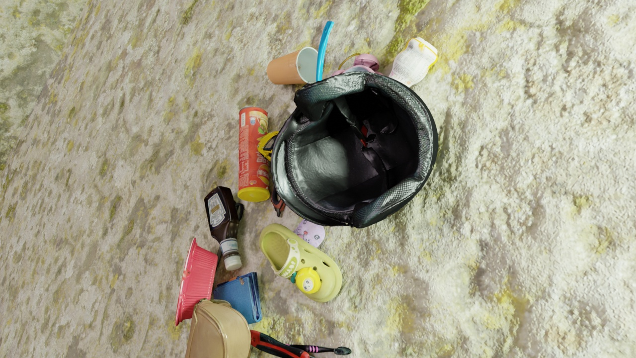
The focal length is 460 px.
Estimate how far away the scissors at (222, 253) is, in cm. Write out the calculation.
Opposite edges: (236, 202), (233, 270)
Real size across the view ~ 16.3 cm
Apparent size = sqrt((236 - 233)**2 + (270 - 202)**2) = 68 px
Depth = focal length * real size / apparent size = 460 * 16.3 / 68 = 110.3 cm
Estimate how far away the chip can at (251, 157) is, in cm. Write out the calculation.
Opposite edges: (253, 107), (253, 201)
Real size across the view ~ 21.7 cm
Apparent size = 201 - 107 = 94 px
Depth = focal length * real size / apparent size = 460 * 21.7 / 94 = 106.2 cm
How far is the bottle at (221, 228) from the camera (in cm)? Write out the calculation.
Opposite edges: (220, 186), (236, 269)
Real size across the view ~ 19.5 cm
Apparent size = sqrt((236 - 220)**2 + (269 - 186)**2) = 85 px
Depth = focal length * real size / apparent size = 460 * 19.5 / 85 = 105.5 cm
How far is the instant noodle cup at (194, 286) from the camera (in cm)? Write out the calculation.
Opposite edges: (194, 238), (177, 325)
Real size across the view ~ 19.7 cm
Apparent size = sqrt((194 - 177)**2 + (325 - 238)**2) = 89 px
Depth = focal length * real size / apparent size = 460 * 19.7 / 89 = 101.8 cm
